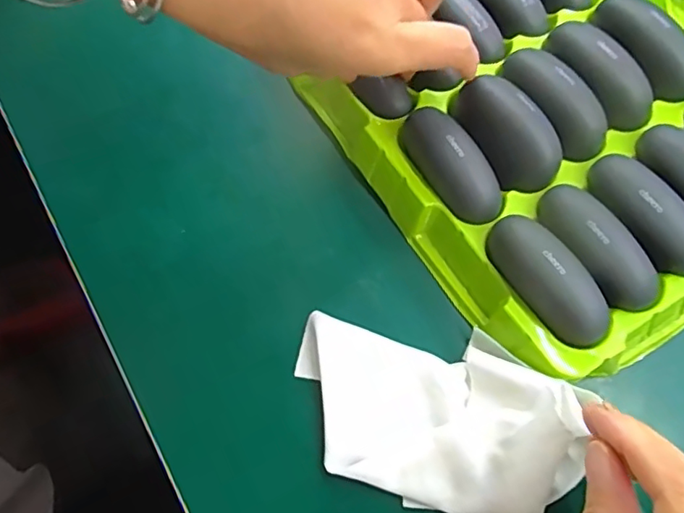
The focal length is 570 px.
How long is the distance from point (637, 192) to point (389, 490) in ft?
0.573

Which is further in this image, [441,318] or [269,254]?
[269,254]

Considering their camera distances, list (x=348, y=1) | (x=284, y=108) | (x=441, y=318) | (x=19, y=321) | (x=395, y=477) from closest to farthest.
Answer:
(x=348, y=1) < (x=395, y=477) < (x=441, y=318) < (x=284, y=108) < (x=19, y=321)

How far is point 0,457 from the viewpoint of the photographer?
77.2 cm

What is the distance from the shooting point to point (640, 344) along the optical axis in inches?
10.34

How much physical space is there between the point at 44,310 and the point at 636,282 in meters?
0.956

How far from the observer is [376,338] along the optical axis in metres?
0.275

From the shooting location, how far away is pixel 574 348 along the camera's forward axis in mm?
243

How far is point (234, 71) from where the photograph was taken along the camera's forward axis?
357 millimetres

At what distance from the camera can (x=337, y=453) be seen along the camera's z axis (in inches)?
10.25

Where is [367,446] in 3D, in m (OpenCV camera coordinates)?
(0.012, 0.087, 0.257)

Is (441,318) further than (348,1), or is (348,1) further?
(441,318)

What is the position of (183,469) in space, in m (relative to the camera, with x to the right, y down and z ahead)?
(-0.073, 0.099, 0.266)

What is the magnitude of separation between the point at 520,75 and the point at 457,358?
147mm

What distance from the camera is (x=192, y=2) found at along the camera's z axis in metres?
0.213

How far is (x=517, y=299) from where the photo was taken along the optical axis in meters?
0.254

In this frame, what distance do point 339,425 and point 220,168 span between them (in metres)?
0.163

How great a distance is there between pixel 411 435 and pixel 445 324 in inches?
2.28

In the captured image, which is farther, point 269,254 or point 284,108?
point 284,108

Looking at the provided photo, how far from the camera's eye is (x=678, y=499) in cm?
16.2

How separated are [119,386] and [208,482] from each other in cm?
59.2

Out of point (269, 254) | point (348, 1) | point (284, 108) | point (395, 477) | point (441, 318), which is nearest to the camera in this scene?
point (348, 1)

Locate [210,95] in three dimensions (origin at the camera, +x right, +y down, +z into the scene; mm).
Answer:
(-78, -96, 352)
